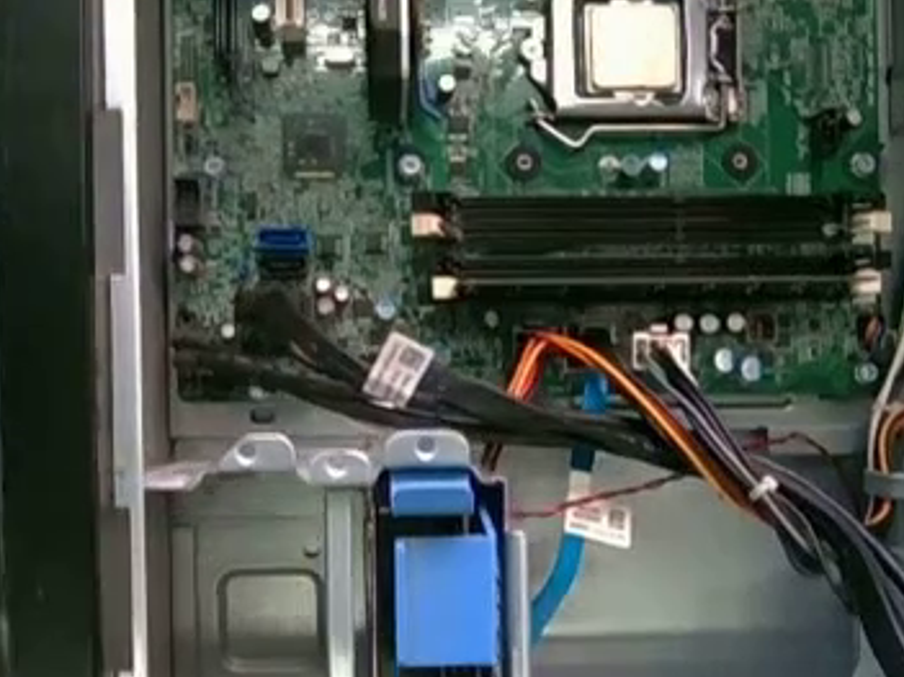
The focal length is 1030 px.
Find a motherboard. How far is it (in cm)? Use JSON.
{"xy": [521, 70], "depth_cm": 34.7}
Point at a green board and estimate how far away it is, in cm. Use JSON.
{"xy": [282, 148], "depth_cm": 34.2}
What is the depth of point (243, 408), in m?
0.353
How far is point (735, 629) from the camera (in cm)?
37.1
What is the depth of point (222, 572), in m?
0.359
